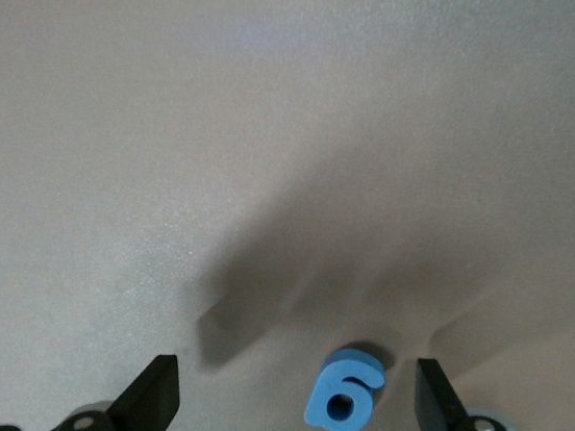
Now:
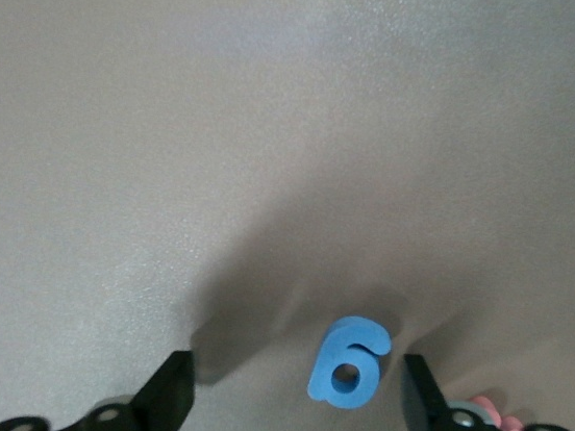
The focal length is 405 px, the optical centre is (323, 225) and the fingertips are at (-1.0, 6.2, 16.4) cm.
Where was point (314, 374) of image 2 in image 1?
[310, 402]
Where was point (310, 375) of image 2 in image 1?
[308, 401]
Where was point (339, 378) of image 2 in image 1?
[335, 405]
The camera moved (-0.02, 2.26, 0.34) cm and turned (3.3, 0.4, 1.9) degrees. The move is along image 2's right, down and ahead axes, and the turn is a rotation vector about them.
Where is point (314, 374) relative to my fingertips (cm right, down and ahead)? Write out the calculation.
In image 1: (310, 402)
Lens distortion: small
With the camera's turn undone = (310, 402) rotated by (-3.3, -0.4, -1.9) degrees = (313, 431)
Shift in y = 431 - 374 = 57 px
Pixels from centre = 431 - 225 = 206 px
Depth = (focal length * move down - pixels from centre * move ahead) / shift = (405 * 2.26 - 206 * 0.34) / 57 = (915.3 - 70.04) / 57 = 845.26 / 57 = 14.8 cm
Right of the camera = (x - centre x) * depth / focal length = (314 - 323) * 14.8 / 405 = -0.3 cm
Down from the camera = (y - centre y) * depth / focal length = (374 - 225) * 14.8 / 405 = 5.4 cm
Offset = (right, down, depth) - fingertips = (-0.3, 5.4, 14.8) - (-1.0, 6.2, 16.4) = (0.7, -0.8, -1.6) cm
Would the fingertips close on that exact spot? yes
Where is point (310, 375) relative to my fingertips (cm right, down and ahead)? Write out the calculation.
In image 1: (308, 401)
Lens distortion: small
With the camera's turn undone = (308, 401) rotated by (-3.3, -0.4, -1.9) degrees = (311, 430)
Shift in y = 430 - 375 = 55 px
Pixels from centre = 430 - 225 = 205 px
Depth = (focal length * move down - pixels from centre * move ahead) / shift = (405 * 2.26 - 205 * 0.34) / 55 = (915.3 - 69.7) / 55 = 845.6 / 55 = 15.4 cm
Right of the camera = (x - centre x) * depth / focal length = (310 - 323) * 15.4 / 405 = -0.5 cm
Down from the camera = (y - centre y) * depth / focal length = (375 - 225) * 15.4 / 405 = 5.7 cm
Offset = (right, down, depth) - fingertips = (-0.5, 5.7, 15.4) - (-1.0, 6.2, 16.4) = (0.5, -0.5, -1.0) cm
Would the fingertips close on that exact spot? yes
